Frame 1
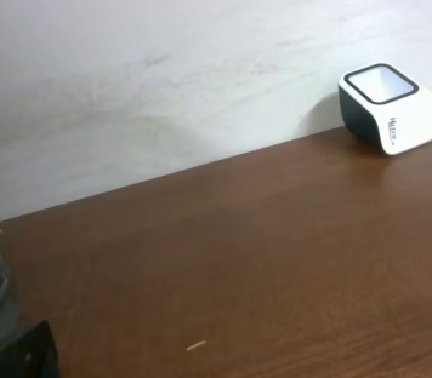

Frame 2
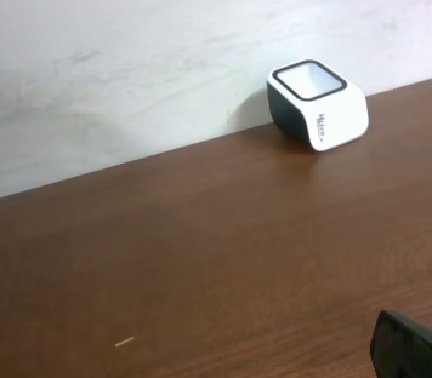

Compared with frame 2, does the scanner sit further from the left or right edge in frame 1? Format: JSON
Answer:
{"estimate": "left"}
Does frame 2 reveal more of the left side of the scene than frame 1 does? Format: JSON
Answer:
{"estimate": "no"}
